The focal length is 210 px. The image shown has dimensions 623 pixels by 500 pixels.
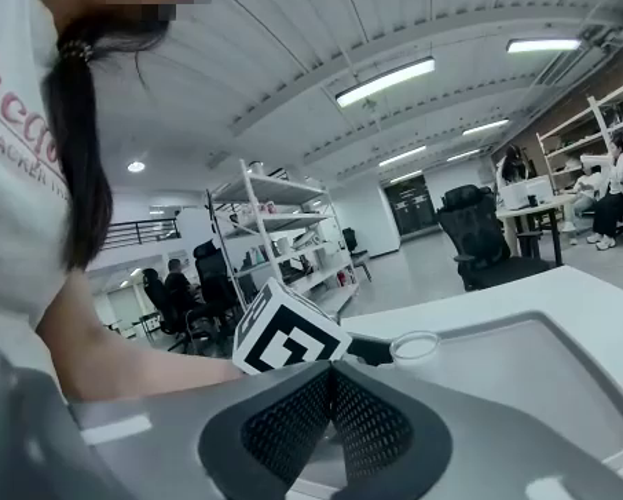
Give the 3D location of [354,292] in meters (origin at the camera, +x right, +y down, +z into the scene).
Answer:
(0.632, 0.637, 3.000)

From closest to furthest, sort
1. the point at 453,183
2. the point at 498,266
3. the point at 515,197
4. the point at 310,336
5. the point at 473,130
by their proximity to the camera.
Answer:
1. the point at 310,336
2. the point at 498,266
3. the point at 515,197
4. the point at 473,130
5. the point at 453,183

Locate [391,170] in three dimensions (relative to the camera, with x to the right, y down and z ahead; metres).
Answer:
(1.854, -1.932, 4.575)

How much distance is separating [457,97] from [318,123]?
235.6cm

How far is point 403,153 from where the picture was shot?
410.1 cm

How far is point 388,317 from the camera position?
0.450m

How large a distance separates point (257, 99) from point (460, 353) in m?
2.680

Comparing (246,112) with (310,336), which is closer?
(310,336)

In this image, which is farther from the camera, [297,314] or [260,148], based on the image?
[260,148]

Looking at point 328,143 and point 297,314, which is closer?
point 297,314

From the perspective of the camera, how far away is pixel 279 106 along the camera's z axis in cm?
200.6

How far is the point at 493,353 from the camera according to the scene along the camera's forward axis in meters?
0.183

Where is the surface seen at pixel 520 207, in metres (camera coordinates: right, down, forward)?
(1.811, -0.421, 1.287)

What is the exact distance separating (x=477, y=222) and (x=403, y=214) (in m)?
3.760

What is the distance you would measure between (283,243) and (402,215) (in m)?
3.722

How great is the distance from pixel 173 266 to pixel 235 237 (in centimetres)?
130.6

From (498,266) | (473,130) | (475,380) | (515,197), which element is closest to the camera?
(475,380)

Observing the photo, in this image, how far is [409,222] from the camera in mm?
4749

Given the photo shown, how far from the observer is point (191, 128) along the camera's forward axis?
208.0 centimetres

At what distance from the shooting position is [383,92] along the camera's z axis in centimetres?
241.0

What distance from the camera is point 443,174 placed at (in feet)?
14.227

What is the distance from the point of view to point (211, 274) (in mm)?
2175

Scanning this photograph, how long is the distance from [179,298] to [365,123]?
376.3 centimetres
